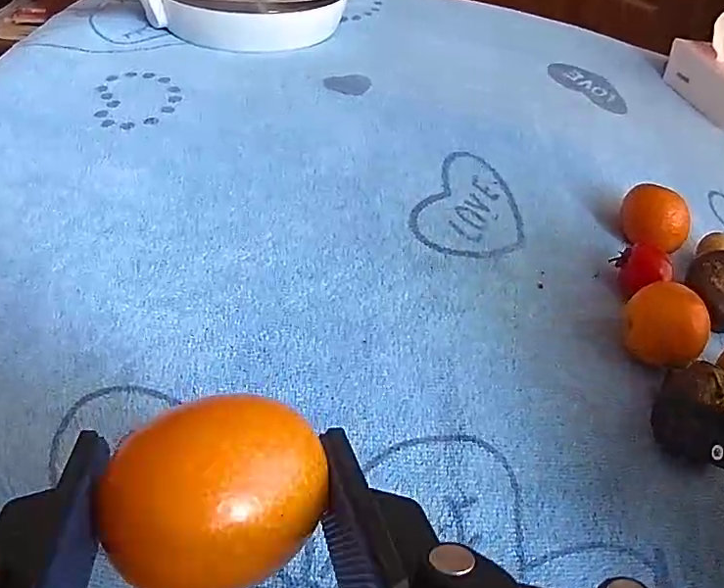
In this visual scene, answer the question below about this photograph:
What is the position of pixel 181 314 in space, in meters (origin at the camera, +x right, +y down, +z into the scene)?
(-0.065, 0.007, 0.210)

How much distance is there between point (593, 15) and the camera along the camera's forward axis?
4.009 ft

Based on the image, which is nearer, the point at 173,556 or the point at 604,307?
the point at 173,556

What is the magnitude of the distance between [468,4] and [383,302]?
1.330 feet

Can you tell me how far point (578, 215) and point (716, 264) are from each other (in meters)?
0.08

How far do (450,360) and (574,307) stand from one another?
73 mm

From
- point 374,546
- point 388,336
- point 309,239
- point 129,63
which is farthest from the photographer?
point 129,63

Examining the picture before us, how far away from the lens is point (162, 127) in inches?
11.28

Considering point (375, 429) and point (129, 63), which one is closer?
point (375, 429)

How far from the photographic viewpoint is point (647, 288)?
0.23m

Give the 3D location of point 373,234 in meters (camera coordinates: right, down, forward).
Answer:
(0.005, -0.026, 0.263)

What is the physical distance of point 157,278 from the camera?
8.63 inches

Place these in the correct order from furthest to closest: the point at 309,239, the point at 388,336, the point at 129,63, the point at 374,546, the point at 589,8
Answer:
1. the point at 589,8
2. the point at 129,63
3. the point at 309,239
4. the point at 388,336
5. the point at 374,546

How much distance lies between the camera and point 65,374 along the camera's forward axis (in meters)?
0.18

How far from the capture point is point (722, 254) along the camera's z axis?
26.6 centimetres

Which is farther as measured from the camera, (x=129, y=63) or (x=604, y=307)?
(x=129, y=63)

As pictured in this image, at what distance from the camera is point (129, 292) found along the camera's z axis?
21.2cm

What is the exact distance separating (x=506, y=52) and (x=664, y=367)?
0.31 m

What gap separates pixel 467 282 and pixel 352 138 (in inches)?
4.27

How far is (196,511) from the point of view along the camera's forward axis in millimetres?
88

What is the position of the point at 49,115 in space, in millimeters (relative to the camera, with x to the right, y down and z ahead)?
(-162, -97, 278)

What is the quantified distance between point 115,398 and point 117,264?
6.3 cm

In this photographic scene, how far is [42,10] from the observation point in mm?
1353
